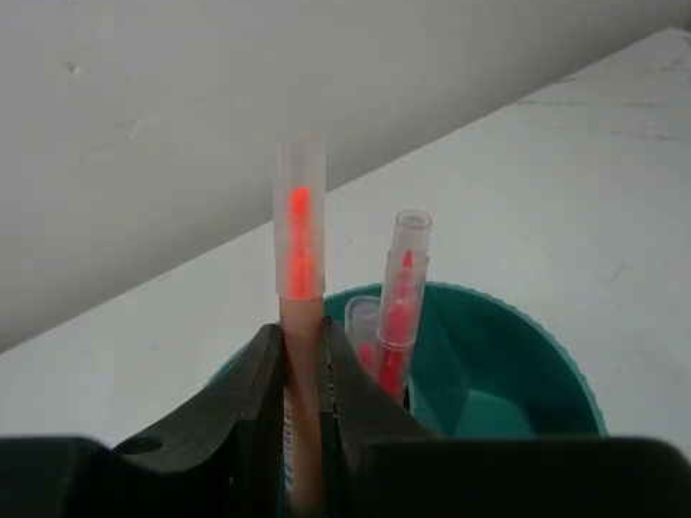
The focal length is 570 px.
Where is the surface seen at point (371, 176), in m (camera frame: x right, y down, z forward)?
(0.021, -0.066, 0.463)

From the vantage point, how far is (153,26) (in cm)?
41.1

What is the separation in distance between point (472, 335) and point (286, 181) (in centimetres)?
10.5

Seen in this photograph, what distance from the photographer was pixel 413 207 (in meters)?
0.41

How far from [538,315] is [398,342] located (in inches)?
6.97

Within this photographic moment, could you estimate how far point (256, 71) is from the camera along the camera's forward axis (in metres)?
0.44

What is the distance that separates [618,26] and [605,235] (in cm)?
24.6

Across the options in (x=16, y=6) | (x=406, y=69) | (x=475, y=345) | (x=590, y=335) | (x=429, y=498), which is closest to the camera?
(x=429, y=498)

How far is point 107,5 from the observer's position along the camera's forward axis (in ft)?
1.31

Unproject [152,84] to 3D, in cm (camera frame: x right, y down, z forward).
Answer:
(-14.9, -13.5, 43.4)

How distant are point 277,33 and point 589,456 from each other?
17.33 inches

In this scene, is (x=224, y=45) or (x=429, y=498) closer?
(x=429, y=498)

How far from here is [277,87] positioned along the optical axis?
45.2 cm

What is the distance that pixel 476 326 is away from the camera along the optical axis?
204 millimetres

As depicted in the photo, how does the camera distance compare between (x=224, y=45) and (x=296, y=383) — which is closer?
(x=296, y=383)

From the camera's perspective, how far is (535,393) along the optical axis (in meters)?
0.20

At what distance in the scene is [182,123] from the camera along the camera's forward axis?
0.46 metres
